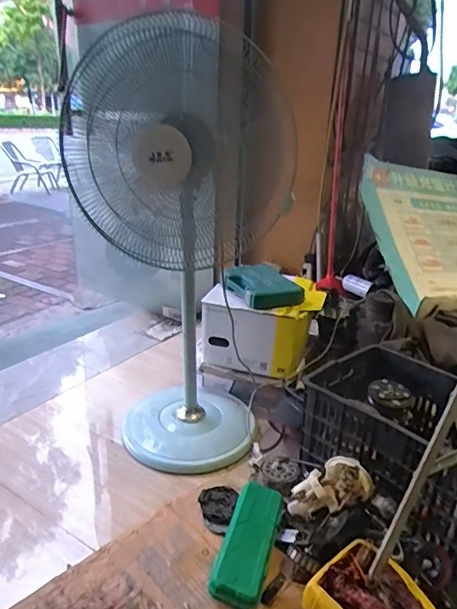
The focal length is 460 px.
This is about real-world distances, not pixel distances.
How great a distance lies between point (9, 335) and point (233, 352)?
1226 mm

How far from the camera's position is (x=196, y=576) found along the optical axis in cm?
93.1

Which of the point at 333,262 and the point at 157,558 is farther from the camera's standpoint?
the point at 333,262

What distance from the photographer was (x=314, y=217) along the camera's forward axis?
2.073 meters

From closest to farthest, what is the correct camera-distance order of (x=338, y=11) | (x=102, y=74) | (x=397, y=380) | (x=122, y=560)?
(x=102, y=74), (x=122, y=560), (x=397, y=380), (x=338, y=11)

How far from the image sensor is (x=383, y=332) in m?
1.405

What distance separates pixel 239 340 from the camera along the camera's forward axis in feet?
4.673

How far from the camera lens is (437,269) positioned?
1.685 meters

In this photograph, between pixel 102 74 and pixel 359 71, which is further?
pixel 359 71

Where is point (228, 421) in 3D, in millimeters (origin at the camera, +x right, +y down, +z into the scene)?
(-1, 344, 1360)

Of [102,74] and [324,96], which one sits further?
[324,96]

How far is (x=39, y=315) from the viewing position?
237.8 centimetres

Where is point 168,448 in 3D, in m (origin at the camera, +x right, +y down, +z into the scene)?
(-0.172, 0.409, 1.317)

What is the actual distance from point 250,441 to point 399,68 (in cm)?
177.6

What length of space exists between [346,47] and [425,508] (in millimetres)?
1543

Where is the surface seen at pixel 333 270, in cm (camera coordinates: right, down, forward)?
(41.3, -13.4, 181.7)

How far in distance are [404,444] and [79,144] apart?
926 millimetres

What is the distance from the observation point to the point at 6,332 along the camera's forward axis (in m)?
2.120

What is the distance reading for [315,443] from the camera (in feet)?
3.907

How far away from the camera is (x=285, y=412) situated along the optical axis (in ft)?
4.443

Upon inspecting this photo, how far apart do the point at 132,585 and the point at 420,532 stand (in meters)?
0.615

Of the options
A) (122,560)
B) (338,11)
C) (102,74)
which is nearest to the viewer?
(102,74)

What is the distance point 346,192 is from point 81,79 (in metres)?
1.259
